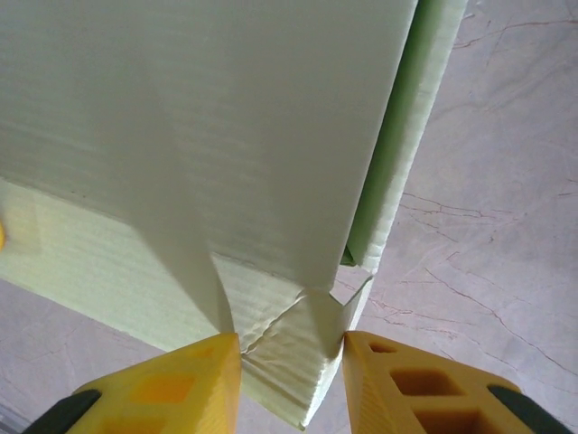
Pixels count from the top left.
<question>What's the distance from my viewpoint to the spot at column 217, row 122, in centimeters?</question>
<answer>Roughly 8.2 cm.</answer>
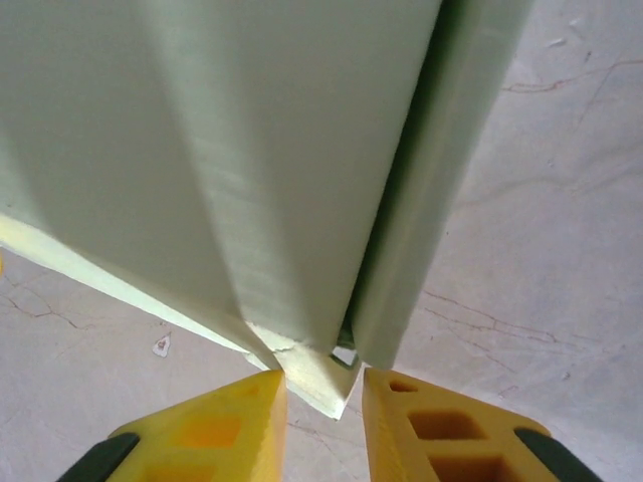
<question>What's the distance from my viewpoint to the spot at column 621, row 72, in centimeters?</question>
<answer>Roughly 7.4 cm.</answer>
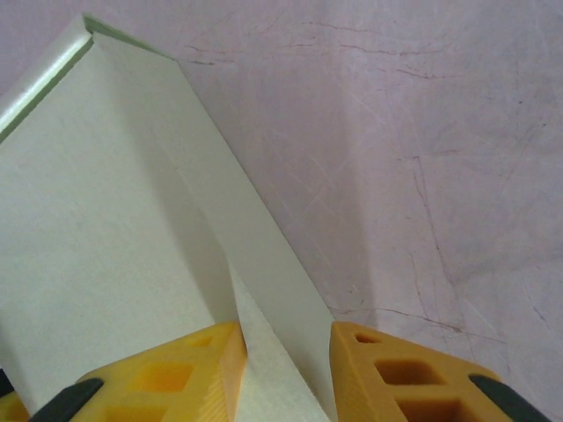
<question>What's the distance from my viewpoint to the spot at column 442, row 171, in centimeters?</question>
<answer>Roughly 10.6 cm.</answer>
